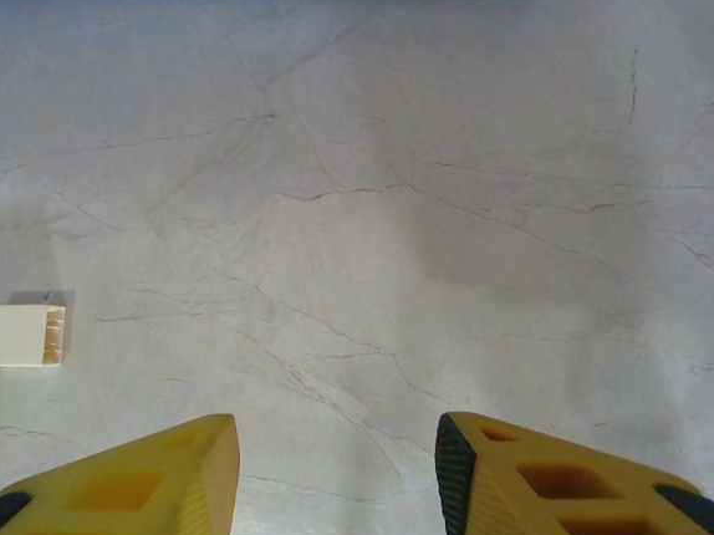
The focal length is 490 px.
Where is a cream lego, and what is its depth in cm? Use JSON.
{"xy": [20, 336], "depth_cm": 25.0}
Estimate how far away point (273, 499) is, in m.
0.234
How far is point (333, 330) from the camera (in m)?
0.244
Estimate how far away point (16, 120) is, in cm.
29.2
